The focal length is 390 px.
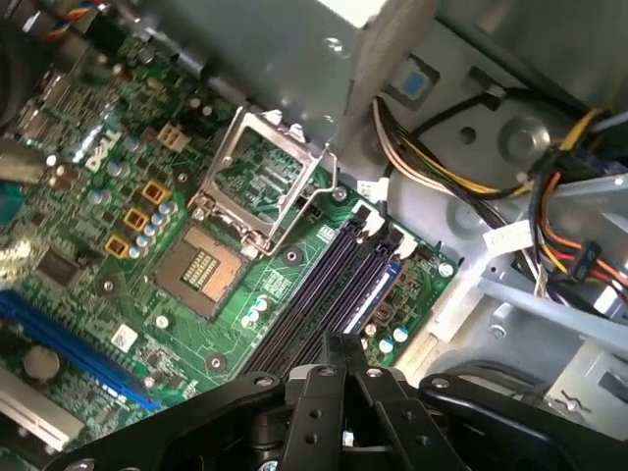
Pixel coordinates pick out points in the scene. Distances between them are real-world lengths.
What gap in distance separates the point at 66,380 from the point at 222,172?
0.496 feet

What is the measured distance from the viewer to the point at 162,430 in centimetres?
8.5

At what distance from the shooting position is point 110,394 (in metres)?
0.222

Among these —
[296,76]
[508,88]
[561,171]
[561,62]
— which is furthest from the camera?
[508,88]

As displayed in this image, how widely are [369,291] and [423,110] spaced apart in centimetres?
10.8

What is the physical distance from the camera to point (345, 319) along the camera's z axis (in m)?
0.211

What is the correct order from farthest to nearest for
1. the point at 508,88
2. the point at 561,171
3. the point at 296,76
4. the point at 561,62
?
the point at 508,88
the point at 561,62
the point at 561,171
the point at 296,76

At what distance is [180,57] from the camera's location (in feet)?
0.719

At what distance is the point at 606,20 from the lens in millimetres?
148

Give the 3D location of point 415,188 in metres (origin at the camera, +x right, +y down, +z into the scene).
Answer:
(0.058, -0.030, 0.223)

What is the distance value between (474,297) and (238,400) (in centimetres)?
16.5

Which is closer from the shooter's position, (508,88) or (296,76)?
(296,76)

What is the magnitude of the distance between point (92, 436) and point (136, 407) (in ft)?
0.104

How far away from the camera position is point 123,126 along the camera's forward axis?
0.215 meters

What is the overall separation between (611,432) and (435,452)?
0.519 ft

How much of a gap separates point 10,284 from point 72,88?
4.60 inches

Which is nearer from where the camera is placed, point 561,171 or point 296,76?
point 296,76

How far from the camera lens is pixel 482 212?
212 mm

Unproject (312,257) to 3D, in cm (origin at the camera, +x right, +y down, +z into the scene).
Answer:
(-0.1, 1.0, 21.7)

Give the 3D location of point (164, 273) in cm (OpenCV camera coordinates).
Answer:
(-8.4, 1.9, 21.7)

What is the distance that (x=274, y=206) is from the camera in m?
0.215

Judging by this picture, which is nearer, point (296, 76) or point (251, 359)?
point (296, 76)

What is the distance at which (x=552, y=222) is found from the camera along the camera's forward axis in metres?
0.206
